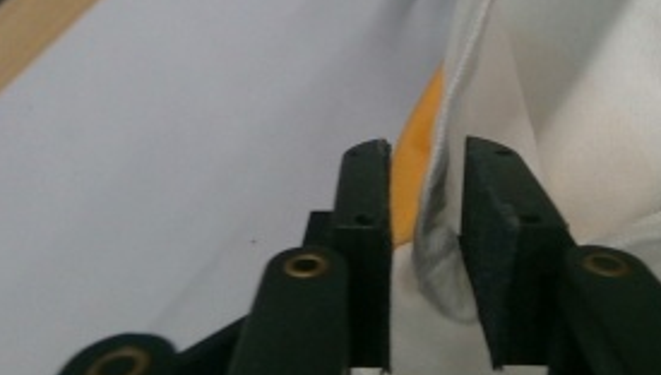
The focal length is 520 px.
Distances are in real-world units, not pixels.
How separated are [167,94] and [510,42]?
163 millimetres

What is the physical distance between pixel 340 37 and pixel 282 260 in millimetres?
181

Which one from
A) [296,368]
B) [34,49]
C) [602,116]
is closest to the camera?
[296,368]

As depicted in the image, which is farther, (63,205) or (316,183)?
(63,205)

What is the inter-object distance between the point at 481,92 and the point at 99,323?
0.574 feet

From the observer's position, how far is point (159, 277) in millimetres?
219

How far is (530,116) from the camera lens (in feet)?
0.515

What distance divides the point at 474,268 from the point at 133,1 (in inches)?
10.31

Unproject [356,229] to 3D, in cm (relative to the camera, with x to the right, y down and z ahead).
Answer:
(0.4, 0.6, 7.9)

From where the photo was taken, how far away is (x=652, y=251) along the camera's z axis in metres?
0.152

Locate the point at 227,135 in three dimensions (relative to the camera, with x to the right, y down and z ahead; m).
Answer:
(-0.045, -0.023, 0.235)

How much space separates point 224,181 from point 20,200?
0.105 m

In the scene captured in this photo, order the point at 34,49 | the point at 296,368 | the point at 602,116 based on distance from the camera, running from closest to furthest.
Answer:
the point at 296,368 < the point at 602,116 < the point at 34,49

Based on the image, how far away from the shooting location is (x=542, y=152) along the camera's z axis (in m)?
0.155

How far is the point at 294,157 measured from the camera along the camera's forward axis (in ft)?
0.725

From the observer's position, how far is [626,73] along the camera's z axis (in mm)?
151

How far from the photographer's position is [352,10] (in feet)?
0.789

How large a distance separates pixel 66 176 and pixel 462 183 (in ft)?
0.689

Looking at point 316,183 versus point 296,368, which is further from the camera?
point 316,183

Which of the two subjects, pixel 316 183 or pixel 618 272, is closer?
pixel 618 272

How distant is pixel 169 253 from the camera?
0.222 meters

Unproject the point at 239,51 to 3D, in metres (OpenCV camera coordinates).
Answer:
(-0.044, -0.066, 0.251)

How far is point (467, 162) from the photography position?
103mm
